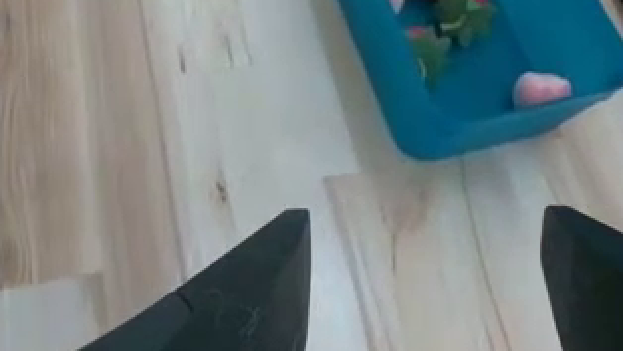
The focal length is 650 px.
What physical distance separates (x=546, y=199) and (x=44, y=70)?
27.8cm

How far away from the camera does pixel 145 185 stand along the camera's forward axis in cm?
32.3

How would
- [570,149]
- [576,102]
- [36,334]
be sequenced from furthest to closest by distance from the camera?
[570,149], [576,102], [36,334]

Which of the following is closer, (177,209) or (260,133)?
(177,209)

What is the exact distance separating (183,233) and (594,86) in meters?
0.234

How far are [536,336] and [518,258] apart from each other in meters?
0.040

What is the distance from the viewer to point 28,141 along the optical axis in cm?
32.1

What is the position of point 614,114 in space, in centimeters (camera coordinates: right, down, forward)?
(19.2, -3.9, 39.3)

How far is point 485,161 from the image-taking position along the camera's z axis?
362 millimetres

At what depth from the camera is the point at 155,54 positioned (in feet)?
1.150

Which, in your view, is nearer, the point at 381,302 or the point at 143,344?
the point at 143,344

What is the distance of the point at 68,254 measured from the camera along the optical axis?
305 millimetres

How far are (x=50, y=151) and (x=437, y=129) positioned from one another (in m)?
0.187

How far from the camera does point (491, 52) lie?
392mm

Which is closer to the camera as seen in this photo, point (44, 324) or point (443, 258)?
point (44, 324)

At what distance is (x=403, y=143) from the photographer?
35.0 centimetres

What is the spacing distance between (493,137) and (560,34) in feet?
0.287

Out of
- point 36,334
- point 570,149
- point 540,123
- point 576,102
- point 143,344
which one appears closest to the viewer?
point 143,344

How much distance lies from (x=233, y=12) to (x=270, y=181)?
0.105 meters

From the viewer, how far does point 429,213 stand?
1.128 feet

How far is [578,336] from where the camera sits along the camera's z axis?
0.090 metres

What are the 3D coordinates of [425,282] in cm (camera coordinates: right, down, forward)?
(5.8, 5.4, 32.9)

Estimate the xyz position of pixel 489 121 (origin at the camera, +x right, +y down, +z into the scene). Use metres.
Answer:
(0.085, -0.026, 0.300)
